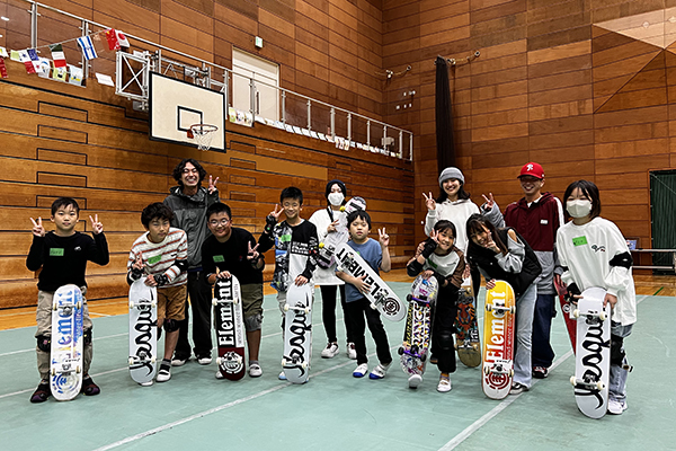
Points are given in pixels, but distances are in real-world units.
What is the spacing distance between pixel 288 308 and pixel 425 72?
13.6m

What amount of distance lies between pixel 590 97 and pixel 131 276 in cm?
1272

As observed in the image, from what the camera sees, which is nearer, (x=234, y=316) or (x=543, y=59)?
(x=234, y=316)

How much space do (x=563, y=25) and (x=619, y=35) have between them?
147 cm

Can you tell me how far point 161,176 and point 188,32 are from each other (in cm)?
385

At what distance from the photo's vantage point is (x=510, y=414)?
8.78ft

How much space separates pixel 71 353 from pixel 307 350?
5.01ft

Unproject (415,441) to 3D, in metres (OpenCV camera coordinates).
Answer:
(0.37, 1.04, 2.29)

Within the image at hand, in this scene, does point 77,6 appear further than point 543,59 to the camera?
No

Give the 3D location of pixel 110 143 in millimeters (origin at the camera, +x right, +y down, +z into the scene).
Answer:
(-3784, -1361, 7863)

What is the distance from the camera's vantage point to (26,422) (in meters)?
2.62

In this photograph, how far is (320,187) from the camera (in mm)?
12164

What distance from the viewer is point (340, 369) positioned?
372 centimetres

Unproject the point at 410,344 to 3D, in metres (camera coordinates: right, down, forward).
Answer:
(0.49, 0.80, 3.19)

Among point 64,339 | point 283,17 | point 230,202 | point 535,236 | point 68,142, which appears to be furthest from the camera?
point 283,17

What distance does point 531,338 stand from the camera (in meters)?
3.21

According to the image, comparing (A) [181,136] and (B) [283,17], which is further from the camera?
(B) [283,17]

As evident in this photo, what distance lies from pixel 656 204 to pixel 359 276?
1117 centimetres

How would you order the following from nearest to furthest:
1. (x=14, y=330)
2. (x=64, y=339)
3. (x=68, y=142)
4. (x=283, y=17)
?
(x=64, y=339)
(x=14, y=330)
(x=68, y=142)
(x=283, y=17)

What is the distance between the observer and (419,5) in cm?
1552

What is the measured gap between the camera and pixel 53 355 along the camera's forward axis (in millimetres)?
2984

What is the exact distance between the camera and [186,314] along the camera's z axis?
157 inches

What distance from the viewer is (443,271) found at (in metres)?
3.32
